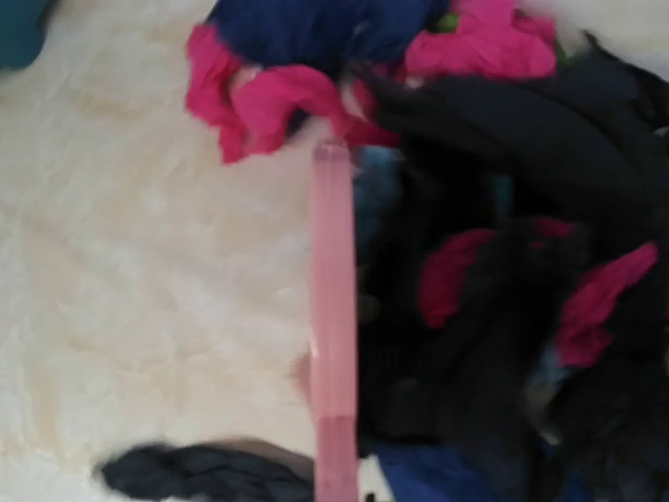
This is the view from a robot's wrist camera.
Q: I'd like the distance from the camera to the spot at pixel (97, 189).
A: 27.9 cm
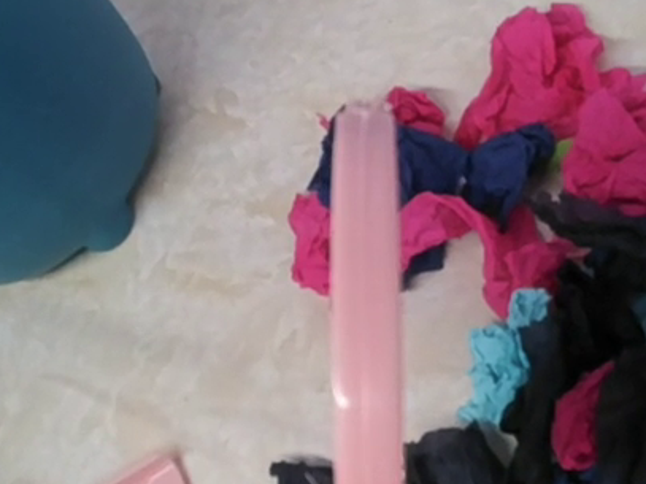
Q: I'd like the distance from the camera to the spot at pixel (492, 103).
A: 39.7 cm
